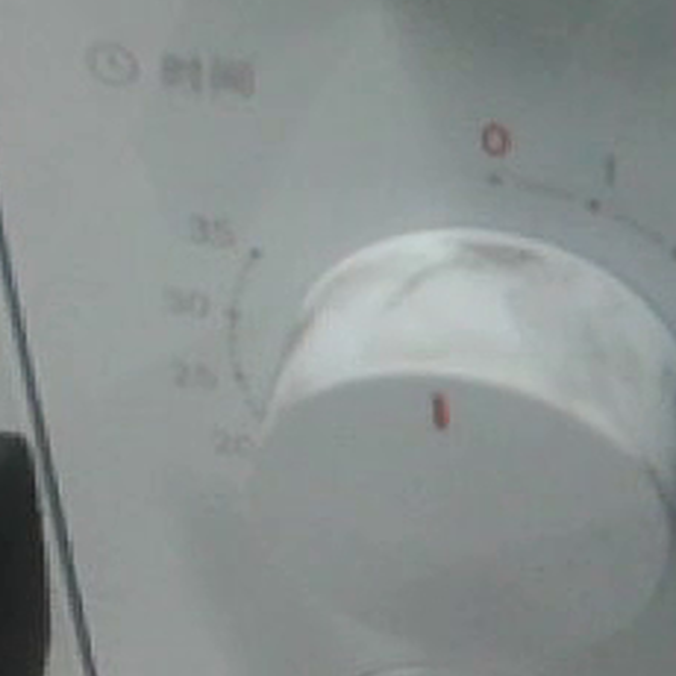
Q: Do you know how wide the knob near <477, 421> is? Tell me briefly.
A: In reality, the knob near <477, 421> is 3.3 centimetres wide.
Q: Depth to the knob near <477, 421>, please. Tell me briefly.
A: The distance from the camera to the knob near <477, 421> is 11.2 centimetres.
